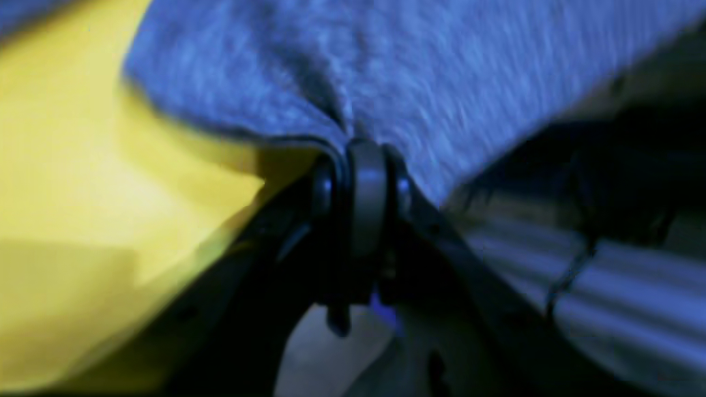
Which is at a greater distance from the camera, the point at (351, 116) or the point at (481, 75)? point at (481, 75)
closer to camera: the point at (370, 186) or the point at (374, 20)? point at (370, 186)
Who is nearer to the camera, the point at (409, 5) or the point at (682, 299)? point at (409, 5)
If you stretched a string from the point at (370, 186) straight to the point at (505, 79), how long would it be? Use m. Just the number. 0.098
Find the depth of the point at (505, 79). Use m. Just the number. 0.156
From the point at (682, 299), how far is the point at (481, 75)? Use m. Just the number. 0.143
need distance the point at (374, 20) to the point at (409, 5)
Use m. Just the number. 0.018
